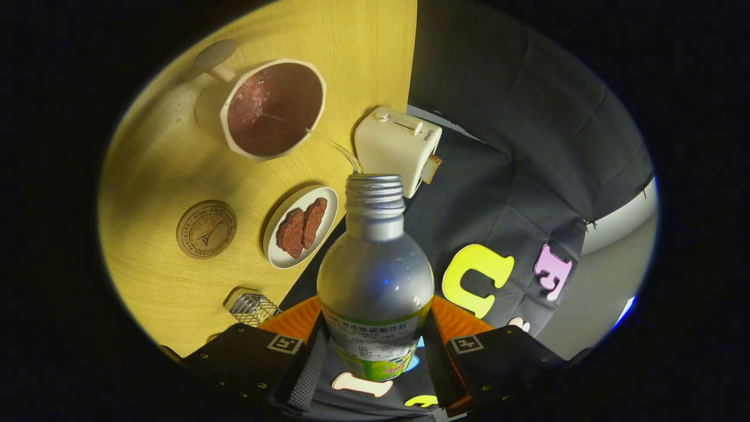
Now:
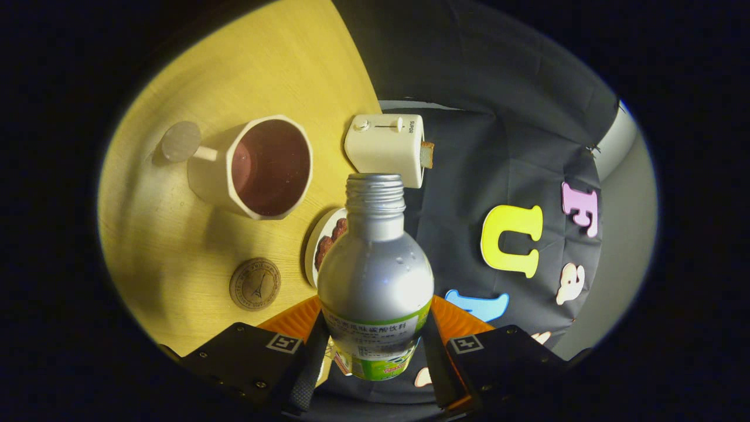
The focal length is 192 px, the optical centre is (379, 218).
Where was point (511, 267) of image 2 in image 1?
[464, 304]
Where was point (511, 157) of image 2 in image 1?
[508, 201]
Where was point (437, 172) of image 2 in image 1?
[432, 190]
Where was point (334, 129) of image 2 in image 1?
[354, 110]
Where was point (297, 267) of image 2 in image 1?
[257, 228]
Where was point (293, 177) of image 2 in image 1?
[291, 129]
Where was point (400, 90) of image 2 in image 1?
[432, 102]
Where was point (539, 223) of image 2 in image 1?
[507, 273]
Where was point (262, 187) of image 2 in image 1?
[257, 130]
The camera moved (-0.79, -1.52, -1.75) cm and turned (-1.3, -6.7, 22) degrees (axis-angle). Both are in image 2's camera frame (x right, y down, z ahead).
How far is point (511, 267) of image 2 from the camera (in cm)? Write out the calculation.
Same point in image 1: (464, 304)
Lens distortion: too large to triangulate
Depth by eye ≈ 56.8 cm
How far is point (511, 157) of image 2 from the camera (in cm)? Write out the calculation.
Same point in image 1: (508, 201)
Lens distortion: too large to triangulate
Depth by eye ≈ 64.6 cm
